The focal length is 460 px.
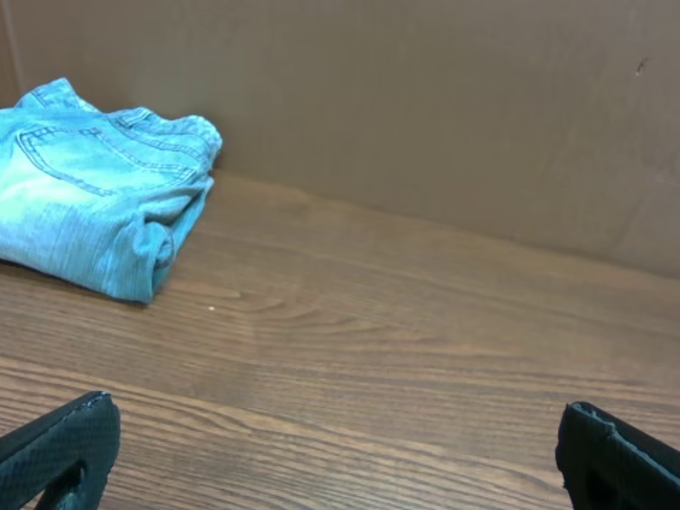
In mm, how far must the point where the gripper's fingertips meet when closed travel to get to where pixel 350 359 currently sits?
270

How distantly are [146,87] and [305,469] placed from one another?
19.34 inches

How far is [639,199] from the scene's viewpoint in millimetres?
593

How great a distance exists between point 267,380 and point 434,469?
0.12 metres

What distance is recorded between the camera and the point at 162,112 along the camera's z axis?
22.71 inches

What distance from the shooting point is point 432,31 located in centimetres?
49.9

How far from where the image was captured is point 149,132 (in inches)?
21.13

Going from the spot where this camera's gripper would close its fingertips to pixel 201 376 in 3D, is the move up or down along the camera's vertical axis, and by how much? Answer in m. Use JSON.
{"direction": "down", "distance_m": 0.049}

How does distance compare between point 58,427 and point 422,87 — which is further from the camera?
point 422,87

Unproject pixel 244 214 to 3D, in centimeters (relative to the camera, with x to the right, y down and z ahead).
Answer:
(-10.9, -4.6, 52.7)

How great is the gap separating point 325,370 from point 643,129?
1.591 ft

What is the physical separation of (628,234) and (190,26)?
61.7 cm

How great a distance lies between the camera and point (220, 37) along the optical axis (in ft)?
1.71

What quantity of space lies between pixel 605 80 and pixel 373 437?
47.3cm

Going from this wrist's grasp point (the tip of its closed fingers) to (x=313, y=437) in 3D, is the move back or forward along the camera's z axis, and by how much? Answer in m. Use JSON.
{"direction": "forward", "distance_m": 0.196}

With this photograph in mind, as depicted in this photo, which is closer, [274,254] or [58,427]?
[58,427]

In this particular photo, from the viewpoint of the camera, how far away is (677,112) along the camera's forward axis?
1.742 ft

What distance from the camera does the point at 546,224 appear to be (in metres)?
0.62

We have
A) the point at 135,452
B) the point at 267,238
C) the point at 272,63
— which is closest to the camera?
the point at 135,452

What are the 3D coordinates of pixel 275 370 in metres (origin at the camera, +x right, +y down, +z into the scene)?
(-0.047, 0.083, 0.333)

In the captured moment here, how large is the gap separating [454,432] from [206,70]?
473 millimetres

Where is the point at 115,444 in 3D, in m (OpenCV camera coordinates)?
(-0.047, 0.040, 0.096)

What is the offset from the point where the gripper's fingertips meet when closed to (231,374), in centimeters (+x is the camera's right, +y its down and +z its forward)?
(-7.5, 5.0, 22.6)

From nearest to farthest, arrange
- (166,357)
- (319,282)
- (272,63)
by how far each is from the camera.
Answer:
(166,357) < (319,282) < (272,63)

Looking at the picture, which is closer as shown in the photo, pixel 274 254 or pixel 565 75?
pixel 274 254

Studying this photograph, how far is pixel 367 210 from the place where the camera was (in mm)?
615

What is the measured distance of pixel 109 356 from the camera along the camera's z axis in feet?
1.02
